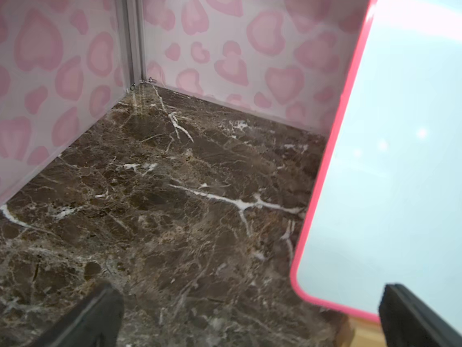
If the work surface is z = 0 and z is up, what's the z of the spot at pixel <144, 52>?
approximately 1.7 in
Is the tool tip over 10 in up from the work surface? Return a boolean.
false
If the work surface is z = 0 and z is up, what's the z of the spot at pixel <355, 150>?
approximately 6.7 in
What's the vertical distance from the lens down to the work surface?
approximately 11.3 in
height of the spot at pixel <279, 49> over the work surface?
approximately 4.5 in
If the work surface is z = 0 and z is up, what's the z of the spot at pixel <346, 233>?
approximately 4.4 in
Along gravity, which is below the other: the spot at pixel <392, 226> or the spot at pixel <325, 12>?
the spot at pixel <392, 226>
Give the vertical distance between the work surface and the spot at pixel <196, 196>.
approximately 0.0 in
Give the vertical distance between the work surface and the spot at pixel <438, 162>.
approximately 6.9 in
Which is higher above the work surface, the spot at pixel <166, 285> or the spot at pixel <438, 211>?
the spot at pixel <438, 211>
